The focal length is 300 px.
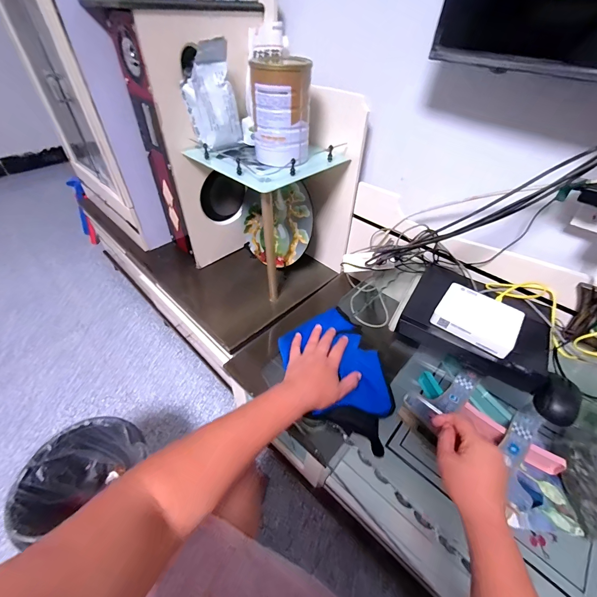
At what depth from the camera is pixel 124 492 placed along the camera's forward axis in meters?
0.292

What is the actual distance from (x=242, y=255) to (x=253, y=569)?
0.810 meters

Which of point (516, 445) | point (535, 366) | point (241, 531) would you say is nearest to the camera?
point (241, 531)

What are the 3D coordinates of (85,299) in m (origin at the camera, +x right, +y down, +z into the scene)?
(-0.932, 0.005, 1.305)

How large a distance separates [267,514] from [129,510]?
0.649m

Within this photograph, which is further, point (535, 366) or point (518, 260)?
point (518, 260)

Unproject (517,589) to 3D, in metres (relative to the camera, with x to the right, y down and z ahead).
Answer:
(0.219, 0.292, 0.300)

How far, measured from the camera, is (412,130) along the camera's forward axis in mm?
677

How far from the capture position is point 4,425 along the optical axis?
92.6 centimetres

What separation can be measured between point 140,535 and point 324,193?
0.806 metres

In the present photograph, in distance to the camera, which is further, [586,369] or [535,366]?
[586,369]

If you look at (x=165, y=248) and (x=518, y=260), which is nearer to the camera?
(x=518, y=260)

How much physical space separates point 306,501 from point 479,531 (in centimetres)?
58.9

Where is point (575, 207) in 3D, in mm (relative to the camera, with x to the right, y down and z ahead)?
(488, -159, 525)

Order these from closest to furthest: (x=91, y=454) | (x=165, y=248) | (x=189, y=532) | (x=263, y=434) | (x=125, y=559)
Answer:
(x=125, y=559), (x=189, y=532), (x=263, y=434), (x=91, y=454), (x=165, y=248)

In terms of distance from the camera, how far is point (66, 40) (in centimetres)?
64.7

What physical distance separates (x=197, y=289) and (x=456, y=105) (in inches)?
33.23

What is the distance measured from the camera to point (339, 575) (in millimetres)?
714

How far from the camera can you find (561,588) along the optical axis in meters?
0.500

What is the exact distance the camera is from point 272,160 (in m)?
0.681

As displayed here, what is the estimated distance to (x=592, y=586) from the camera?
0.501 meters

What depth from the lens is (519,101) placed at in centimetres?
55.7

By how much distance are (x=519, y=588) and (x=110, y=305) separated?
1.455 meters
